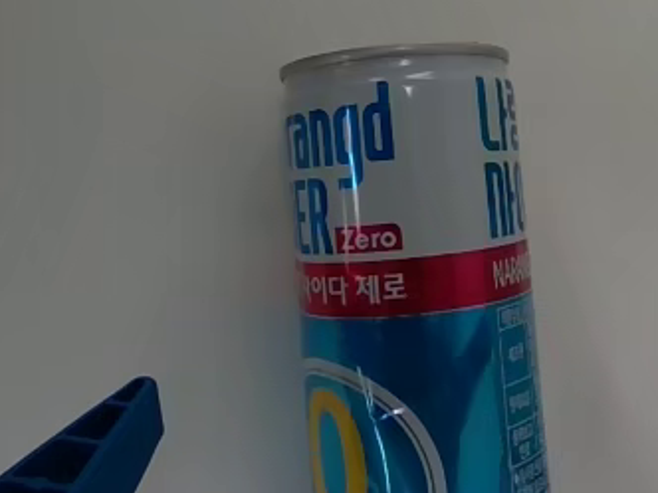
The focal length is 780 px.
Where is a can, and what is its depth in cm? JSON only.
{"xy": [423, 365], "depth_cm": 15.4}
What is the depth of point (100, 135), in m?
0.18
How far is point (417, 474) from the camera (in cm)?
15.4
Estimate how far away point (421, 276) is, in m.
0.15
